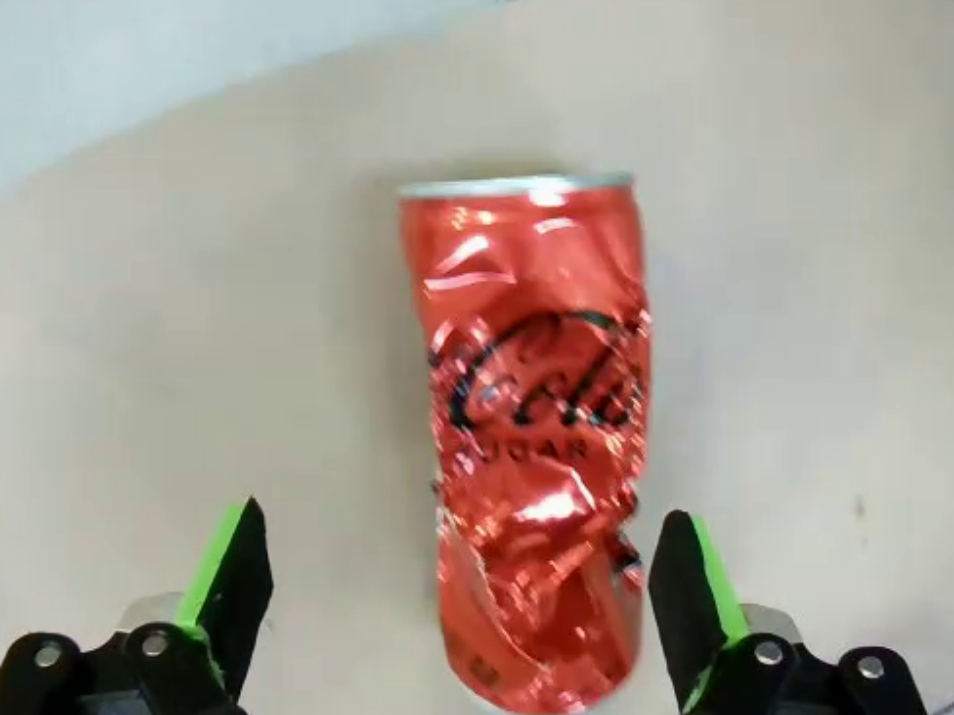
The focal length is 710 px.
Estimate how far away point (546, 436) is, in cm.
14.2
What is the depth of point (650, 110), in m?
0.167
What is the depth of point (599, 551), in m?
0.151
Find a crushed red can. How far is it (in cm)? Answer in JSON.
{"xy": [526, 266], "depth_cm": 13.2}
